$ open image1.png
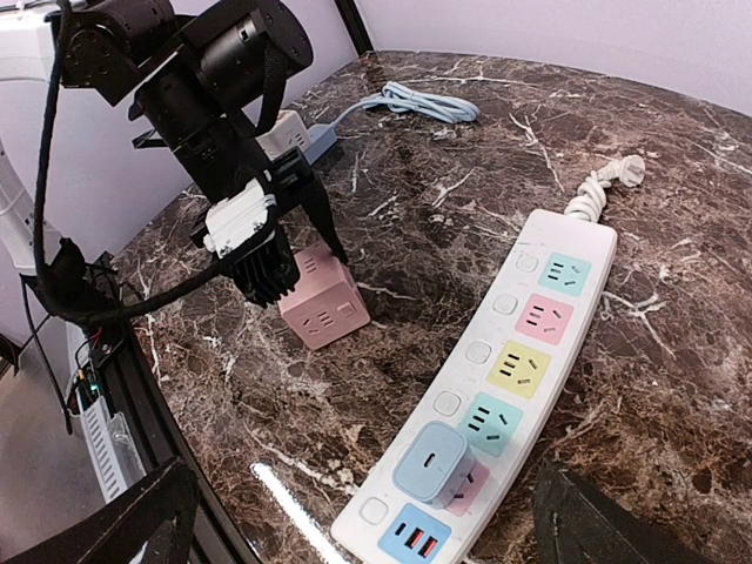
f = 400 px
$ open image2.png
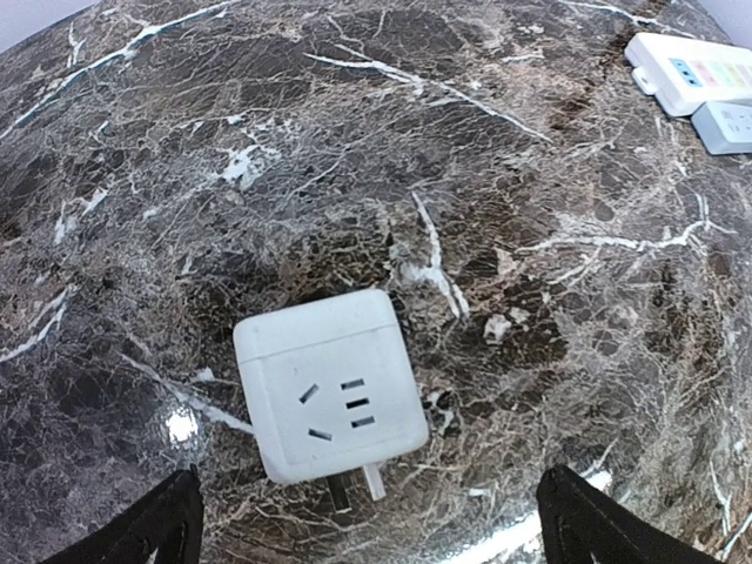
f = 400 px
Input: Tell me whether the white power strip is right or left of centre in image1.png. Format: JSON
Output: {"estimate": "right"}
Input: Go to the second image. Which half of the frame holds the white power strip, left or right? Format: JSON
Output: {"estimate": "right"}
